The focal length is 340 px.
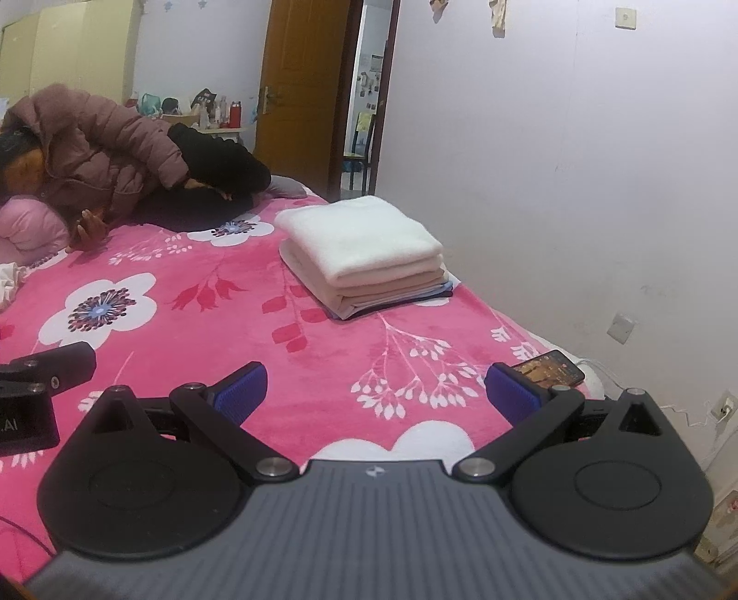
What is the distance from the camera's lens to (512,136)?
1249 mm

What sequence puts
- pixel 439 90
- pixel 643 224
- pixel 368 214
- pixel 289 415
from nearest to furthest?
pixel 289 415, pixel 368 214, pixel 643 224, pixel 439 90

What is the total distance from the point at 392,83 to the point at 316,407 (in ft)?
6.61

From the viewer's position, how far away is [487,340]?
533 millimetres

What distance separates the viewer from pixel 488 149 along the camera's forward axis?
1369 millimetres

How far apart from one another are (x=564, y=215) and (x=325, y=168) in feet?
6.76

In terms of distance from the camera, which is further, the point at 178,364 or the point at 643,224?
the point at 643,224

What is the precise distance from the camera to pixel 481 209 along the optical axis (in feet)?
4.80

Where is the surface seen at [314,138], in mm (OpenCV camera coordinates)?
(-464, -1141, 2479)

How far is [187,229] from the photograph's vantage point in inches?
31.80

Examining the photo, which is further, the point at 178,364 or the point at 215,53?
the point at 215,53

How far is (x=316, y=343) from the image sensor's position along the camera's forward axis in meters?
0.49

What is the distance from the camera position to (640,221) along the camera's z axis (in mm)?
864

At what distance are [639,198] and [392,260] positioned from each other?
91.0 cm

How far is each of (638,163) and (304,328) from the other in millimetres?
1109

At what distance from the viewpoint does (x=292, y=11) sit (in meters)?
1.77

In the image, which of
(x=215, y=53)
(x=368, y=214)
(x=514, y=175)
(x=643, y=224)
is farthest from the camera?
(x=215, y=53)

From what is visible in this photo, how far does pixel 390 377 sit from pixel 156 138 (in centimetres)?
88.4

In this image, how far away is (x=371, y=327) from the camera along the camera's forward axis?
0.54m

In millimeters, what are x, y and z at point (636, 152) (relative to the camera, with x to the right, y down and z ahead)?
(850, -434, 822)

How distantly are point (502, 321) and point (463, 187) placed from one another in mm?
1100

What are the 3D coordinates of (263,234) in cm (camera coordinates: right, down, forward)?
(-28.1, -13.1, 83.8)

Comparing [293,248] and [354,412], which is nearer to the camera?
[354,412]
